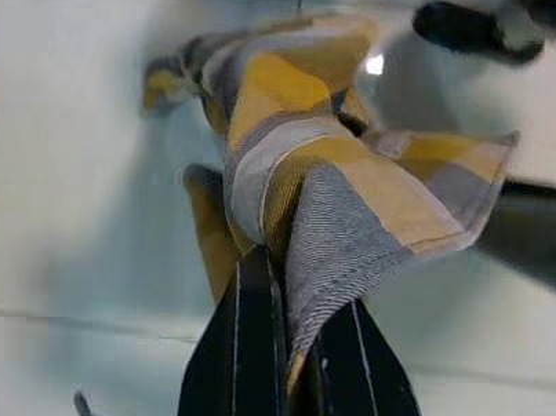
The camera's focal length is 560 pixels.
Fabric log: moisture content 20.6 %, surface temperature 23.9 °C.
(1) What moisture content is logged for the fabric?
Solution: 20.6 %
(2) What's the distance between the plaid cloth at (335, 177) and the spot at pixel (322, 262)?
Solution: 21mm
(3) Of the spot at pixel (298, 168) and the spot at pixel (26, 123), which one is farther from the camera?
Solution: the spot at pixel (26, 123)
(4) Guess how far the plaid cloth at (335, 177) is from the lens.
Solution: 97mm
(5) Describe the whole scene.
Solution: A black gripper at the bottom of the view is holding a crumpled yellow, grey and white checked cloth. Below it is a pale, shiny surface with thin lines across it. Some blurry dark objects are at the upper right and right edge.
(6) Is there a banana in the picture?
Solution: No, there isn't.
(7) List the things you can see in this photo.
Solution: checked cloth, black gripper fingers, pale tiled surface, blurry dark objects
